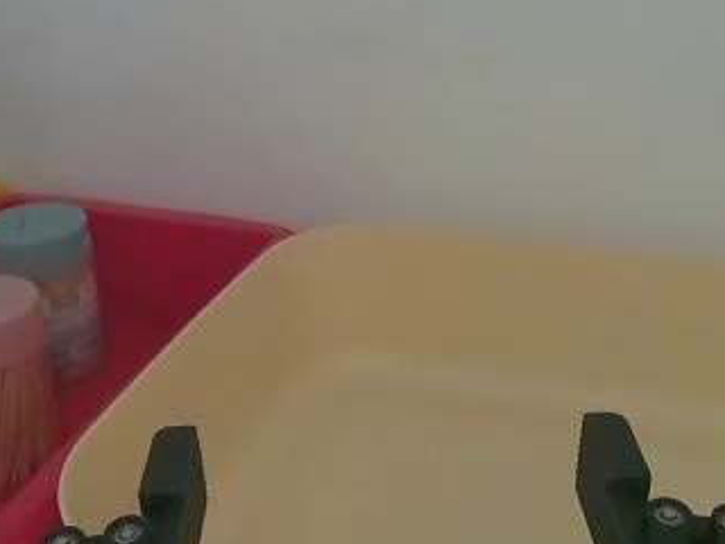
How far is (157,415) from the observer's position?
0.316 metres

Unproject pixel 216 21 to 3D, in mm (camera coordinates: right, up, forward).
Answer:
(-72, 123, 439)

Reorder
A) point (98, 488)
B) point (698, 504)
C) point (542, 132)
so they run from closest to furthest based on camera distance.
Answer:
point (98, 488)
point (698, 504)
point (542, 132)

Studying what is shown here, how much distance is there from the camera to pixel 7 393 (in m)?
0.350

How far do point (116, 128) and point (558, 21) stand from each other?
9.38 inches

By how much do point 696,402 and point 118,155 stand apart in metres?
0.324

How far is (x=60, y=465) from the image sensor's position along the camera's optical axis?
286mm

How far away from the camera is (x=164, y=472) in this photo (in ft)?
0.527

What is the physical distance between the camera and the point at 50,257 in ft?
1.341

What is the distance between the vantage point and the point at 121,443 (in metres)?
0.290

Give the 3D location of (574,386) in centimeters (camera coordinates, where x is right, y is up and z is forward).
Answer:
(10.3, -5.6, 43.3)

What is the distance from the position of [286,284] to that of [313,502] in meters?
0.102

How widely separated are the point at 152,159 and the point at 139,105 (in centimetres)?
3.0

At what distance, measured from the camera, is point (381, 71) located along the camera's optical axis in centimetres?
42.6

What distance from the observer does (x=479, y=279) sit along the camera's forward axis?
0.429 metres

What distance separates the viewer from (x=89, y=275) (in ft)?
1.412

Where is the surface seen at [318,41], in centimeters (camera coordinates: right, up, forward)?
(-2.1, 11.0, 42.9)

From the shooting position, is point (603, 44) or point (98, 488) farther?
point (603, 44)

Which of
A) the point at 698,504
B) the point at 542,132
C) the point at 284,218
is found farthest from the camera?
the point at 284,218

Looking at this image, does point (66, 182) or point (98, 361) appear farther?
point (66, 182)

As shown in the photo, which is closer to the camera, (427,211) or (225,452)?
(225,452)

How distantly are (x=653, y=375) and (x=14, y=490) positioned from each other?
0.954 ft
